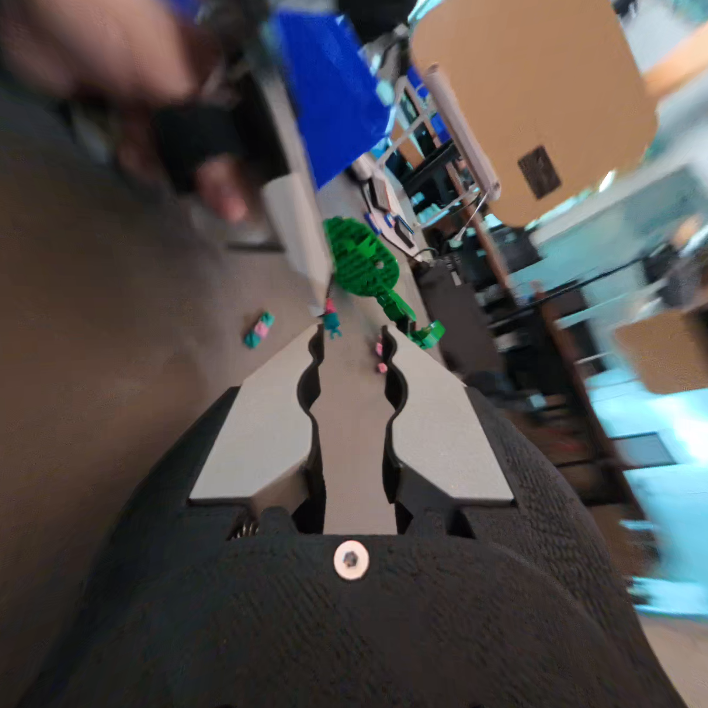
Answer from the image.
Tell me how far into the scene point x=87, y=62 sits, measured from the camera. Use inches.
4.4 inches.
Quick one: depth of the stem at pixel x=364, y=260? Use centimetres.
26.6 centimetres.
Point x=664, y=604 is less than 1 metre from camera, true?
No.
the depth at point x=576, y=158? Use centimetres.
44.3 centimetres.
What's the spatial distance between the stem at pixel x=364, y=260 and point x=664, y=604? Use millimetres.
4354 millimetres.
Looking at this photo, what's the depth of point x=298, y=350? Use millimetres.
113 millimetres.
